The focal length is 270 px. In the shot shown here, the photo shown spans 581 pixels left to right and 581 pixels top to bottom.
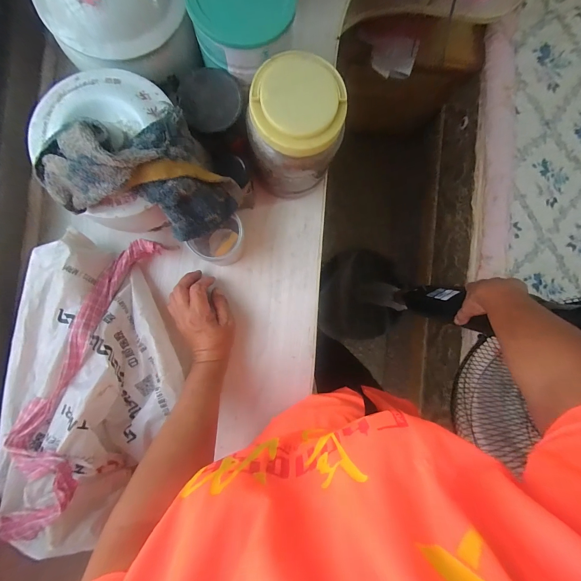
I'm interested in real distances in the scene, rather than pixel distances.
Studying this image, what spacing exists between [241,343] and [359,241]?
98.4cm

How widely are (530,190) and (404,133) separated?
48.9 cm

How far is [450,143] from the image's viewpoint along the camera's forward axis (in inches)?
37.37

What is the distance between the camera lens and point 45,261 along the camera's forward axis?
0.379 metres

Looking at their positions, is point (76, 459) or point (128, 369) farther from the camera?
point (128, 369)

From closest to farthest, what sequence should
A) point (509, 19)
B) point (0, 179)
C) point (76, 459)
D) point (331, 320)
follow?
point (76, 459)
point (0, 179)
point (509, 19)
point (331, 320)

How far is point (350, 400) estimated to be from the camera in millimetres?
408

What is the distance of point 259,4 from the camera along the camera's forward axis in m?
0.313

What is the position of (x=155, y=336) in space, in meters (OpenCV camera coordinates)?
(-0.203, 0.069, 0.410)

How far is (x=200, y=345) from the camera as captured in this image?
401mm

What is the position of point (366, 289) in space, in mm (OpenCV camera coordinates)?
(332, -3, 1187)

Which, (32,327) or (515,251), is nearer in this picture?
(32,327)

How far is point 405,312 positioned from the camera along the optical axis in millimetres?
1139

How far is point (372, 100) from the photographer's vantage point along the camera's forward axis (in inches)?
41.57

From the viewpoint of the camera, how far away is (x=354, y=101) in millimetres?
1081

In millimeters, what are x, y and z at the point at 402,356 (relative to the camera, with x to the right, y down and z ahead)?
(474, 278, 1159)

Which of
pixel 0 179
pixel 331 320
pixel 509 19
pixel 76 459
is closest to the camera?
pixel 76 459

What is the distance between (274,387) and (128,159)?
38.7 centimetres

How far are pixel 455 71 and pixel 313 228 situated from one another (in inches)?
33.37

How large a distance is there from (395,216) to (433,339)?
55.7 centimetres

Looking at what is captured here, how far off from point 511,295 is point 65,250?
63.5cm

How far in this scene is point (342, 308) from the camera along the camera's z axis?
122.6cm

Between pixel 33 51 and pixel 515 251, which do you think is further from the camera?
pixel 515 251
